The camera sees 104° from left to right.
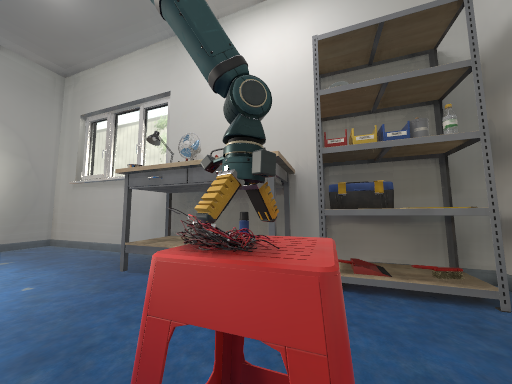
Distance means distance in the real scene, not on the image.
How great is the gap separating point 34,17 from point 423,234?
462.1cm

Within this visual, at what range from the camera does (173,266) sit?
0.917 feet

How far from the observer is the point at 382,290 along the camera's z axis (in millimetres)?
1287

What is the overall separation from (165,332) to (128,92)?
3.444m

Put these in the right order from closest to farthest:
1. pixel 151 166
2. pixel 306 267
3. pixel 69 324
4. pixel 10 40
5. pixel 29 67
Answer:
pixel 306 267 < pixel 69 324 < pixel 151 166 < pixel 10 40 < pixel 29 67

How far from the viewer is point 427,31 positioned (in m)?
1.432

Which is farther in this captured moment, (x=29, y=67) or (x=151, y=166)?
(x=29, y=67)

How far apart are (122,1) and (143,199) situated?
7.223 feet

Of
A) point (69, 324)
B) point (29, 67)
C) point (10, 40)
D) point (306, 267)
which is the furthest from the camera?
point (29, 67)

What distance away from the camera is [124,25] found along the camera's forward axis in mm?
2459

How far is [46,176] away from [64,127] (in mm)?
843

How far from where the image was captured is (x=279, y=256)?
27.3cm

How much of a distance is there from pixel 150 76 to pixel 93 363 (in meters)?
3.065

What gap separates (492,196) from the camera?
1056 mm

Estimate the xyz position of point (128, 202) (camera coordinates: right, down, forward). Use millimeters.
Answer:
(-1149, 95, 1801)

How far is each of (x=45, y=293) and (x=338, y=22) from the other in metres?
3.149

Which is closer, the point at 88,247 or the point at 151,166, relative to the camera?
the point at 151,166

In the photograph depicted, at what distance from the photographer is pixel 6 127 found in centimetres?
275.9

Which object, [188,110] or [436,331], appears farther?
[188,110]

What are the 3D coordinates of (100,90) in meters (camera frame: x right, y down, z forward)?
(-2.367, -1.545, 3.043)

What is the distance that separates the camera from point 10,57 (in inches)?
111.04

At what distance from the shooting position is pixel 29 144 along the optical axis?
9.728 ft

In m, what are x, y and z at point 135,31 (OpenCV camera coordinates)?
(-1.532, -2.040, 2.541)
